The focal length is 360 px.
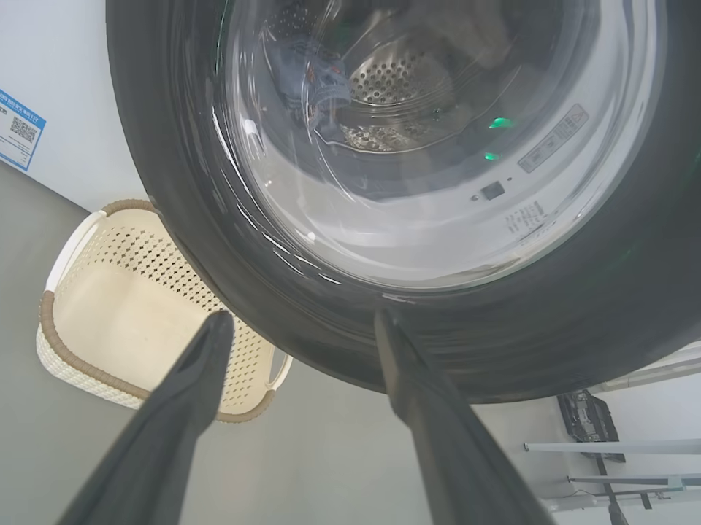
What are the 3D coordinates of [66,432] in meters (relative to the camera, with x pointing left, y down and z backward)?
(0.302, 0.183, -0.346)

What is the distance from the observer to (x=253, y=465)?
500 mm

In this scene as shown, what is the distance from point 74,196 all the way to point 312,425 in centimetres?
51.4

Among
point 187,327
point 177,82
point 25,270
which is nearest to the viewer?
point 177,82

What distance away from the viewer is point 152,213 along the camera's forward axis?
16.10 inches

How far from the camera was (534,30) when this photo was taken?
0.30 m

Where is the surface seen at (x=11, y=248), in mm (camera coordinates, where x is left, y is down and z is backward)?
(398, -16, -371)

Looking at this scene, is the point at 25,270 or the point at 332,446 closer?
the point at 25,270

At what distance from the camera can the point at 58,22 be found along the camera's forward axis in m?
0.27

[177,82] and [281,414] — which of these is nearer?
[177,82]

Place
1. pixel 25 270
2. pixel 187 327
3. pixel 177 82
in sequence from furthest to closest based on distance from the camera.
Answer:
pixel 187 327 → pixel 25 270 → pixel 177 82

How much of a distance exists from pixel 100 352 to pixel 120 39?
35.7 cm

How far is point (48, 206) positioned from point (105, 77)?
225 millimetres

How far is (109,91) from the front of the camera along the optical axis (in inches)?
12.50

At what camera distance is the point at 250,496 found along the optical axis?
475 millimetres

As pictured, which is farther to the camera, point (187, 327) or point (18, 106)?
point (187, 327)

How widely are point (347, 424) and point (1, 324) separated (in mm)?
566

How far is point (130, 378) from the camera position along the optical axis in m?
0.43

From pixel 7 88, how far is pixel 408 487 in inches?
35.65

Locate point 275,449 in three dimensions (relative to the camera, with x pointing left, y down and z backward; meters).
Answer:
(0.115, 0.288, -0.541)

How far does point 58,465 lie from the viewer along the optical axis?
1.079 feet

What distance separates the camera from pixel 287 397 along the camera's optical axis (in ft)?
1.98

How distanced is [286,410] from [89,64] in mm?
541
